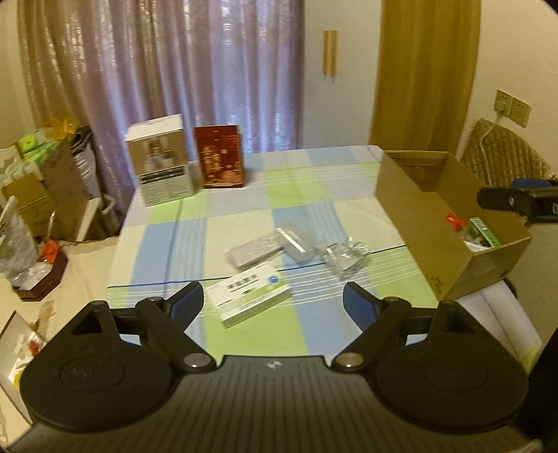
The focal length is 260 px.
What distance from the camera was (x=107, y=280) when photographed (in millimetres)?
749

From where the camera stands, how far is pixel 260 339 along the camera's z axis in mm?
358

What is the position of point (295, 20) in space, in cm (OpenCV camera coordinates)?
(11.6, -114.7, 115.0)

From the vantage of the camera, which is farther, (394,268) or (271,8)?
(271,8)

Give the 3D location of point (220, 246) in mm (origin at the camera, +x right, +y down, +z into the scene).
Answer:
(-107, 47, 503)

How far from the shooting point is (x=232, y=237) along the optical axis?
1.709 feet

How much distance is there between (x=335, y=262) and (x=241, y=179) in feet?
1.063

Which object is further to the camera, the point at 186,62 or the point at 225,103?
the point at 225,103

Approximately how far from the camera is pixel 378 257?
476mm

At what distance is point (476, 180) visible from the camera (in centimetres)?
46.9

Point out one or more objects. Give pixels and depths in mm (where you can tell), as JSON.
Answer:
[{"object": "open cardboard container", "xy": [450, 223]}, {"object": "white-and-green flat box", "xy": [248, 299], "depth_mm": 387}, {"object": "bench", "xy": [307, 195], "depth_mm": 624}]

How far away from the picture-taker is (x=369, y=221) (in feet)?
1.816

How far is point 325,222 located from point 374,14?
0.703 metres

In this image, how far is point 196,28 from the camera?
109.3 centimetres

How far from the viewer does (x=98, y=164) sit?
1.381 meters

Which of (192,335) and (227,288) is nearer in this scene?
(192,335)

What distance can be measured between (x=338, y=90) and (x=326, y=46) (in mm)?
221

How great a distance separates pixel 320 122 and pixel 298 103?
1.075 ft
